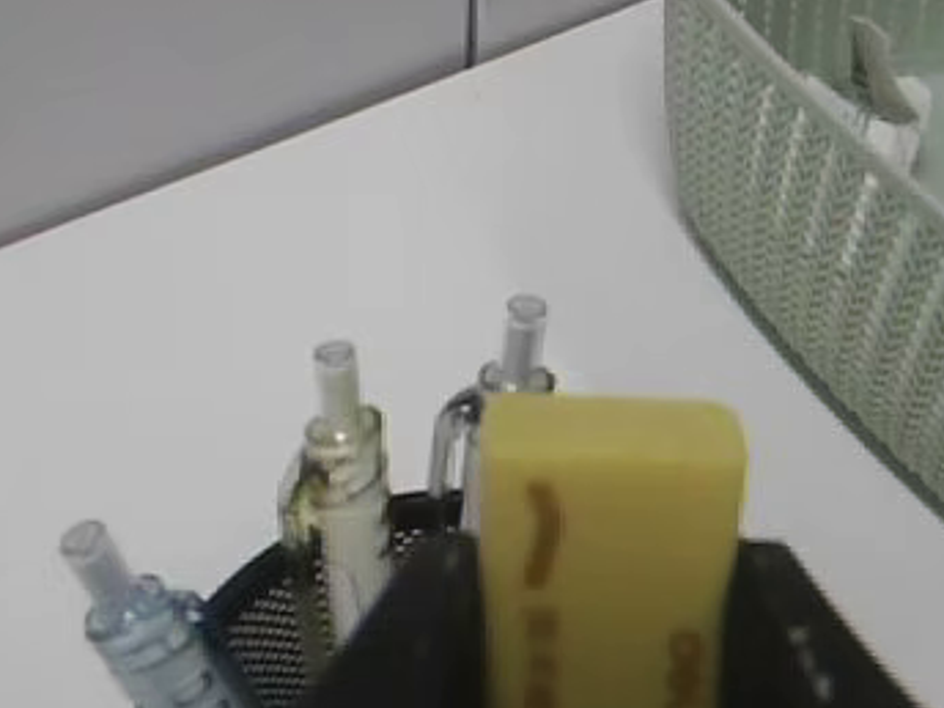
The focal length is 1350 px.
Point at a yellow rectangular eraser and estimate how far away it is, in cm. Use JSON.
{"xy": [613, 498], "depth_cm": 10.3}
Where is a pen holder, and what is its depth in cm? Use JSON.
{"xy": [253, 613], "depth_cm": 18.8}
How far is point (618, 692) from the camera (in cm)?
10.9
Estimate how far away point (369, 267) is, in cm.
35.7
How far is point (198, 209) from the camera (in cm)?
36.5
